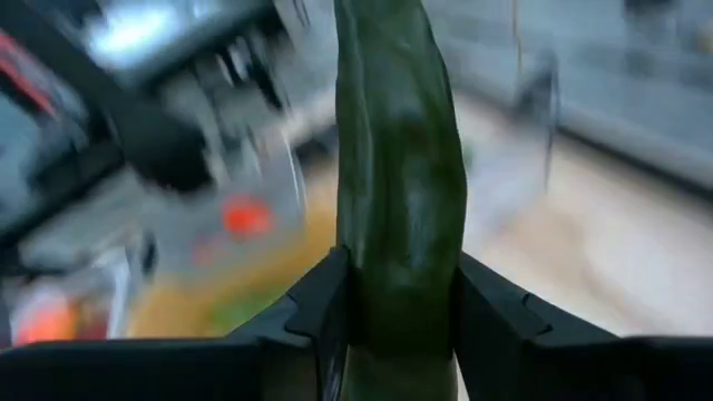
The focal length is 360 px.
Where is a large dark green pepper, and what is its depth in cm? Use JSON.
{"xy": [402, 173], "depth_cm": 9.0}
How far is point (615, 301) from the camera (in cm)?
25.0
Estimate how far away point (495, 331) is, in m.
0.069
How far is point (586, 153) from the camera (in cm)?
33.9
